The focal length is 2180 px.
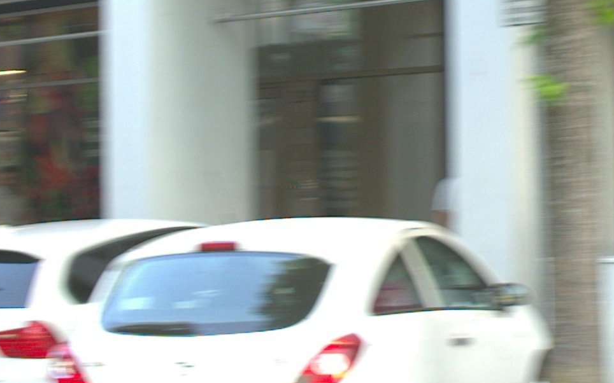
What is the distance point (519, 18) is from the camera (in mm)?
14080

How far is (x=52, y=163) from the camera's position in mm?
25144

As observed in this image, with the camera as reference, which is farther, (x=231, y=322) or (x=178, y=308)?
(x=178, y=308)

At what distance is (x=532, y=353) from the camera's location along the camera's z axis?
11.7m

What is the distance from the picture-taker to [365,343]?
379 inches

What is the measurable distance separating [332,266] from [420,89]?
48.2ft

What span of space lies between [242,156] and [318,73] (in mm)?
5761

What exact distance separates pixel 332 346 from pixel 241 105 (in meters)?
8.25

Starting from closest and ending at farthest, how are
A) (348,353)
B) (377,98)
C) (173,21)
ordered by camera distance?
(348,353)
(173,21)
(377,98)

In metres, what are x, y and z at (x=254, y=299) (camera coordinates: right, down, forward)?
(-0.25, 0.50, 10.26)

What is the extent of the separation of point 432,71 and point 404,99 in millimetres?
508

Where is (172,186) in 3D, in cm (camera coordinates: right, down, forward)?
(-106, -4, 1724)

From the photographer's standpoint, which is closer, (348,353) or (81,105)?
(348,353)

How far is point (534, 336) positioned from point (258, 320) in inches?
100

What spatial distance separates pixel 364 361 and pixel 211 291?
0.92 m

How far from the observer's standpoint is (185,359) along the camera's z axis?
9.70 meters

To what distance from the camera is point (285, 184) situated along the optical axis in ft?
71.2

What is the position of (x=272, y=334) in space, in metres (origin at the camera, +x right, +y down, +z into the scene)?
(-0.15, 0.63, 9.67)

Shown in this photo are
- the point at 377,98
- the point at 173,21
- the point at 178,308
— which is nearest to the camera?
the point at 178,308

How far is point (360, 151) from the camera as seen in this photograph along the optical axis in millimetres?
23743

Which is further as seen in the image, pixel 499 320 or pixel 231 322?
pixel 499 320

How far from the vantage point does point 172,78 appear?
17203mm

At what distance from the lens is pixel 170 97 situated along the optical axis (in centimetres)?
1722
